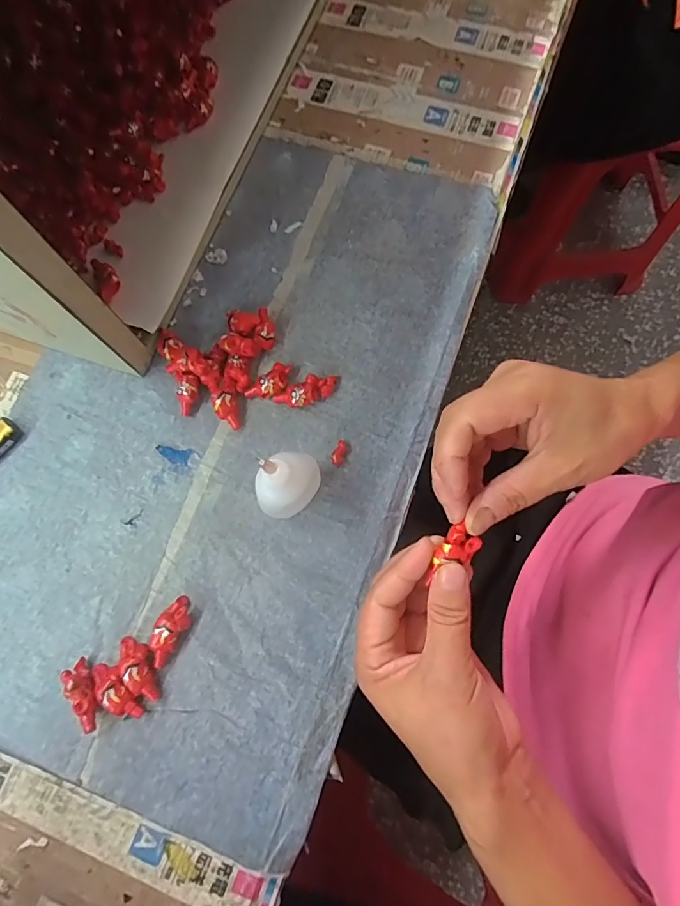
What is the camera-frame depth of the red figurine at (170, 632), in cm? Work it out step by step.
Edges: (190, 602), (154, 662)
Physical span across the line of sight ≈ 4.6 cm
Span in the image = √((190 - 154)² + (662 - 602)²) = 70 px
Focal length ≈ 470 px
Depth = focal length × physical span / span in the image = 470 × 4.6 / 70 = 30.9 cm
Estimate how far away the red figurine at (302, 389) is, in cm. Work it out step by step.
Edges: (275, 403), (339, 377)
Physical span across the line of sight ≈ 5.0 cm
Span in the image = √((339 - 275)² + (403 - 377)²) = 69 px
Depth = focal length × physical span / span in the image = 470 × 5.0 / 69 = 34.1 cm
